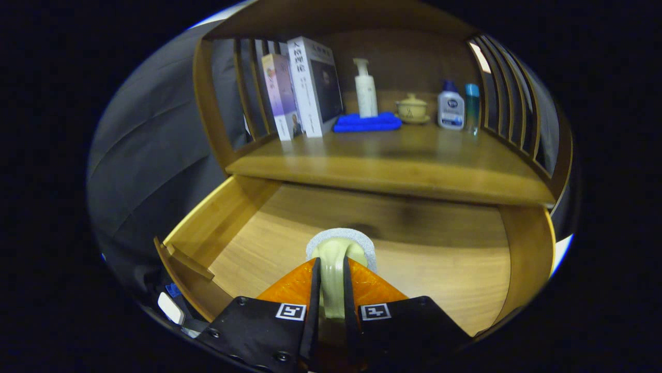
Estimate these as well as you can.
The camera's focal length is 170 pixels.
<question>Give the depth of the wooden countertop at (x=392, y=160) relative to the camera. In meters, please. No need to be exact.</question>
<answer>0.20 meters</answer>
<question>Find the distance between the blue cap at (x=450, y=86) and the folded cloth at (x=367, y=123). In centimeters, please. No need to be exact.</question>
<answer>22 centimeters</answer>
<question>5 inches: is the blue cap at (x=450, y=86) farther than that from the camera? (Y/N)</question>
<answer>Y</answer>
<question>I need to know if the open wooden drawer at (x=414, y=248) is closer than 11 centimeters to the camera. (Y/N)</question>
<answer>N</answer>
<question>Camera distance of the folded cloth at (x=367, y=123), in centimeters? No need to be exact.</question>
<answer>31 centimeters</answer>
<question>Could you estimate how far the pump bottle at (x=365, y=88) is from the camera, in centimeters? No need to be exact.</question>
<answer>30 centimeters</answer>
